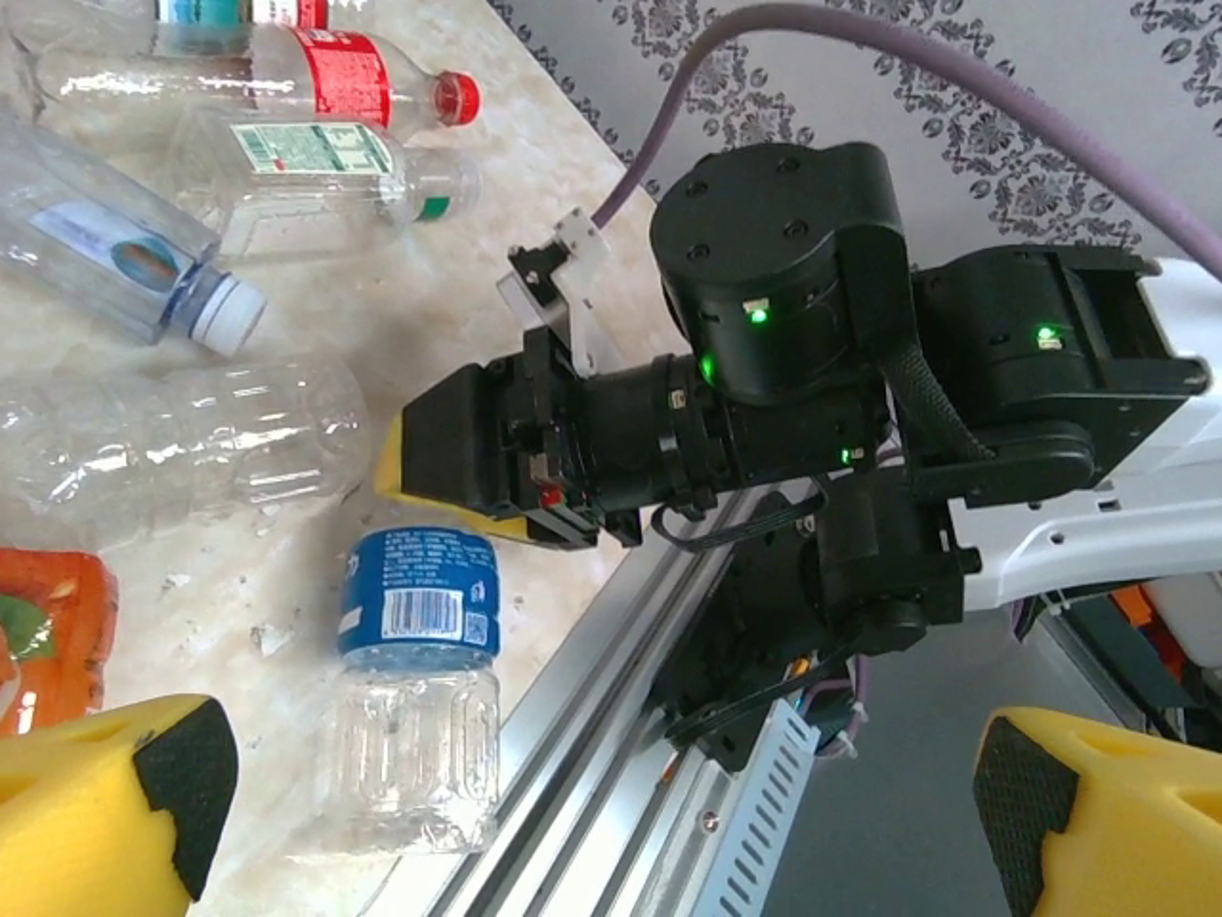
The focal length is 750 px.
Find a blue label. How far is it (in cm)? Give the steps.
Position in the image: (422, 583)
Endpoints: (345, 589), (499, 591)
Span in pixels = √((499 - 345)² + (591 - 589)²) = 154 px
Real span ≈ 6.0 cm
Depth = focal length · real span / span in pixels = 750 · 6.0 / 154 = 29.2 cm
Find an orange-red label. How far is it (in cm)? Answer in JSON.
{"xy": [346, 62], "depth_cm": 38.3}
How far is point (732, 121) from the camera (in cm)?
63.0
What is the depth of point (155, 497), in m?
0.301
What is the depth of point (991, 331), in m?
0.222
